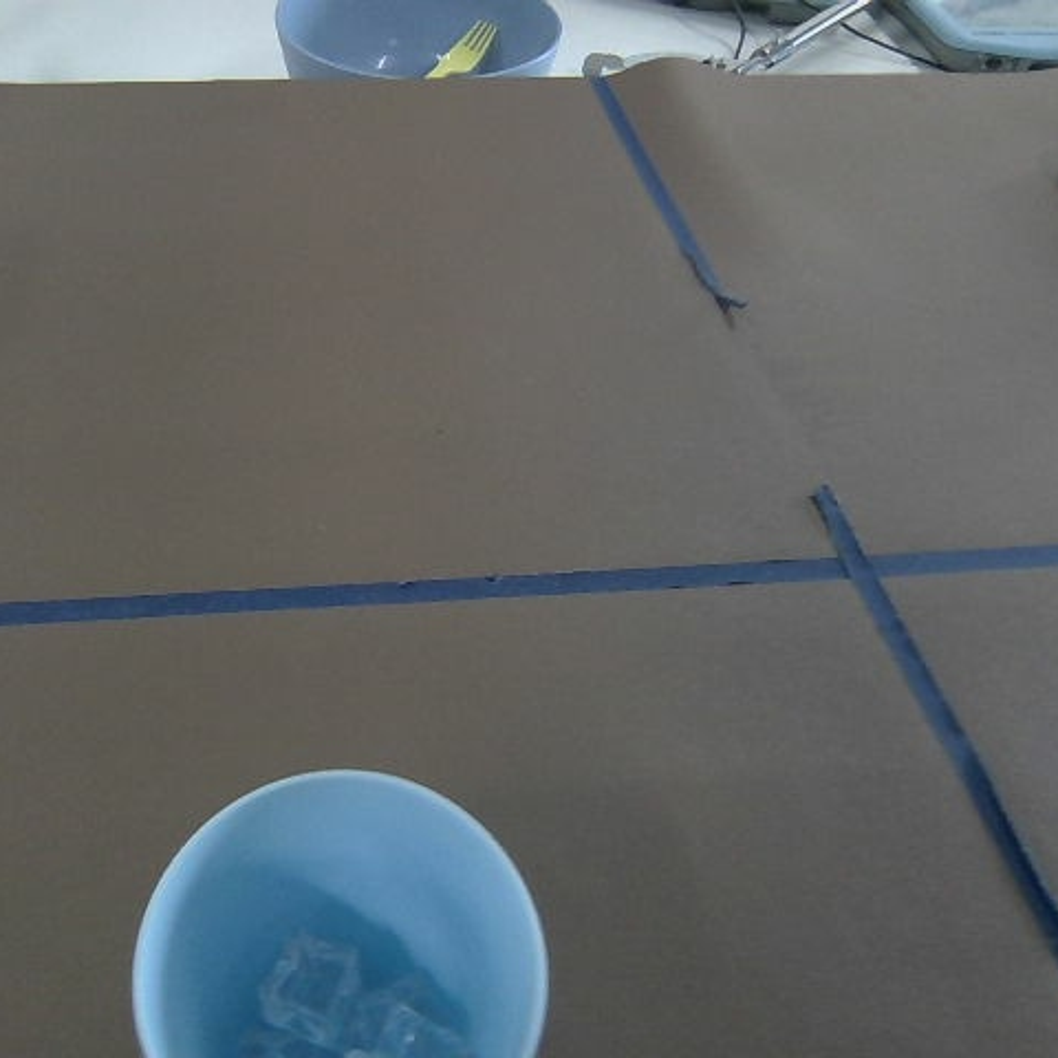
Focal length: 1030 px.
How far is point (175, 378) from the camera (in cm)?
43.2
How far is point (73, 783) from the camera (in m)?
0.307
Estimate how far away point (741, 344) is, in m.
0.459
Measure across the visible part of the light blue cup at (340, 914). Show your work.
Real span ≈ 7.6 cm
Opposite edges: (144, 914), (536, 914)
Apparent span = 536 - 144 = 392 px
